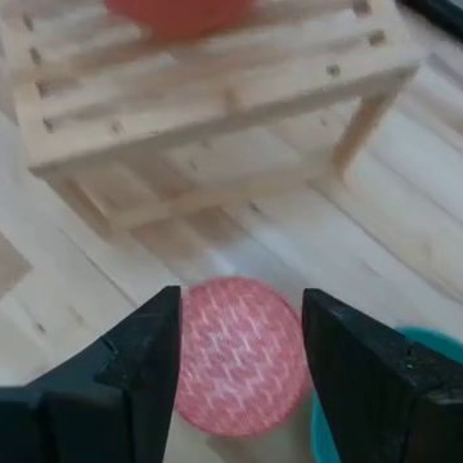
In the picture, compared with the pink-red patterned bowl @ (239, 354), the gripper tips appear higher.
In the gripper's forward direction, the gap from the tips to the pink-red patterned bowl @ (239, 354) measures 16.9 cm.
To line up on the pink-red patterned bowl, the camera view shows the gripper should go down.
